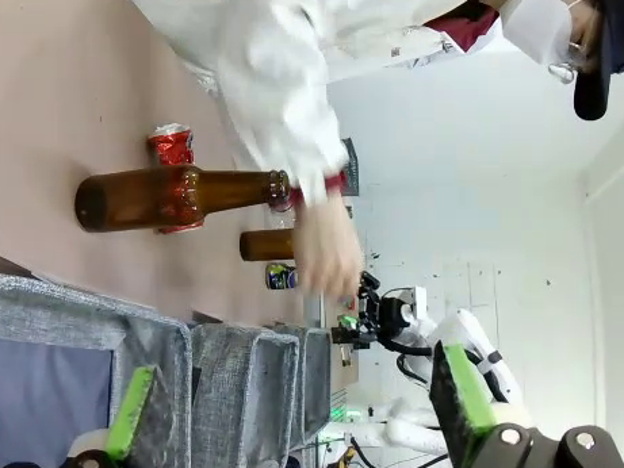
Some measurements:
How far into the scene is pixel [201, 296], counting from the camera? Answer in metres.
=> 0.664 m or so.
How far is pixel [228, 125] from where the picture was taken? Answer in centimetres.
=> Around 79.8 cm.
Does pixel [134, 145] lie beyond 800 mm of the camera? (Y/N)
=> N
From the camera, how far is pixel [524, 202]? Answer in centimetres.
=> The camera is 362.6 cm from pixel [524, 202].
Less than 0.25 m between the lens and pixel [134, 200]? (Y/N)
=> N
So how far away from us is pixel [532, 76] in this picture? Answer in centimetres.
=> Roughly 239.4 cm.
